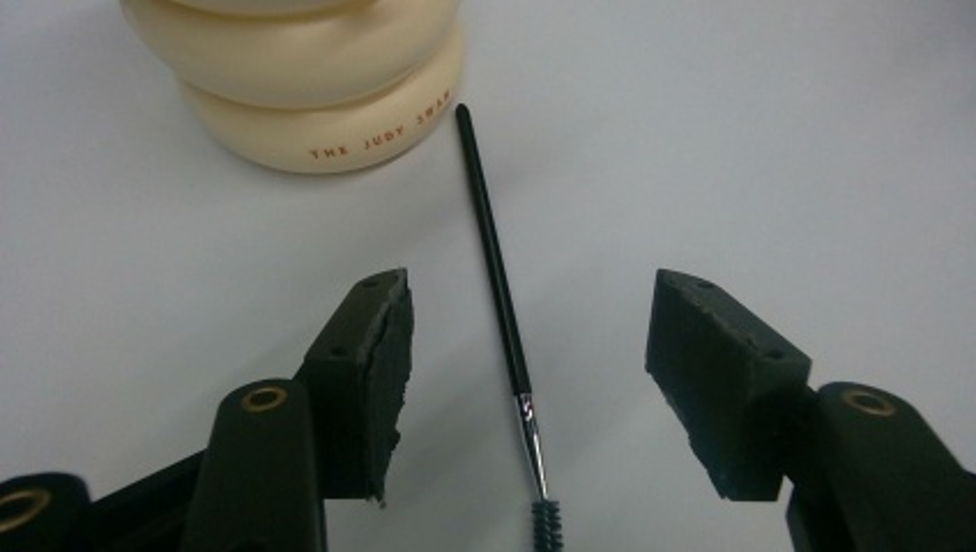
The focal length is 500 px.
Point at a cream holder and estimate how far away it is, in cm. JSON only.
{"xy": [337, 139], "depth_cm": 15.8}
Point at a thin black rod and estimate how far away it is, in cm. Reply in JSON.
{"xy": [468, 143], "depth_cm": 18.8}
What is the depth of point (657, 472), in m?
0.149
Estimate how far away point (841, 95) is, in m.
0.212
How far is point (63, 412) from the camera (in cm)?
14.8
